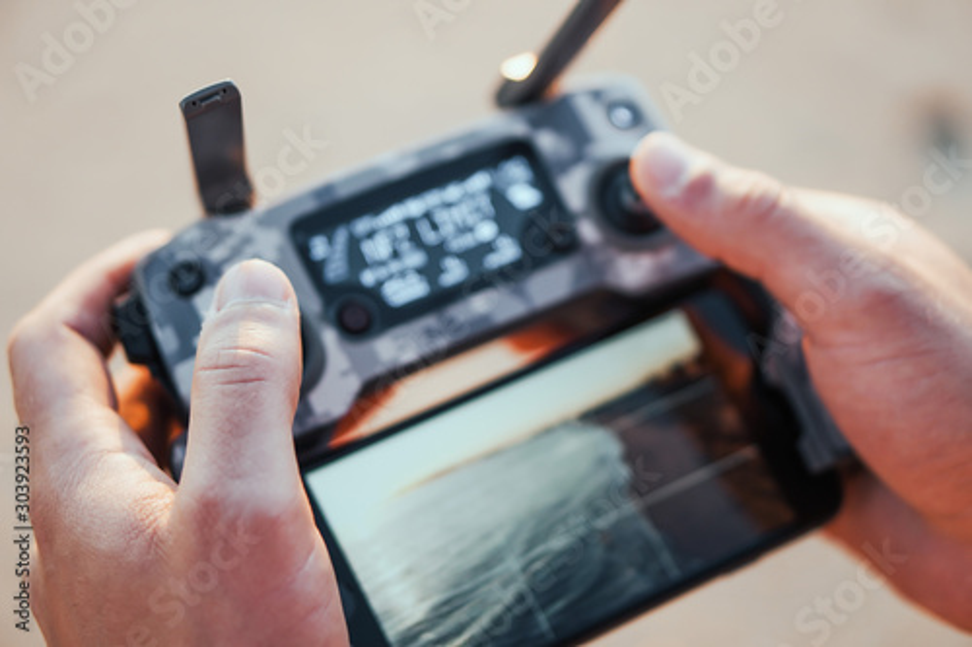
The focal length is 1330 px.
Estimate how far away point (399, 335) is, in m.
0.365
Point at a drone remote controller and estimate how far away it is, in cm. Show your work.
Pixel: (432, 253)
Endpoints: (123, 323), (642, 206)
Apparent span = sqrt((642 - 123)**2 + (323 - 206)**2) = 532 px
Real span ~ 14.8 cm
Distance from the camera = focal length * real span / apparent span = 1330 * 14.8 / 532 = 37.0 cm
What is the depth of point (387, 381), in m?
0.365
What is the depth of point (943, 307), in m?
0.375
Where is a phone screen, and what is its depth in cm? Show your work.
Pixel: (562, 494)
Endpoints: (345, 564), (792, 432)
Apparent span = sqrt((792 - 345)**2 + (564 - 432)**2) = 466 px
Real span ~ 13.1 cm
Distance from the camera = focal length * real span / apparent span = 1330 * 13.1 / 466 = 37.4 cm
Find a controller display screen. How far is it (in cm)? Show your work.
Pixel: (434, 234)
Endpoints: (308, 271), (556, 197)
Apparent span = sqrt((556 - 308)**2 + (271 - 197)**2) = 259 px
Real span ~ 7.2 cm
Distance from the camera = focal length * real span / apparent span = 1330 * 7.2 / 259 = 37.0 cm
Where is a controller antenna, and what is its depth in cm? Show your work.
Pixel: (218, 148)
Endpoints: (208, 86), (228, 214)
Apparent span = sqrt((228 - 208)**2 + (214 - 86)**2) = 130 px
Real span ~ 3.4 cm
Distance from the camera = focal length * real span / apparent span = 1330 * 3.4 / 130 = 34.8 cm
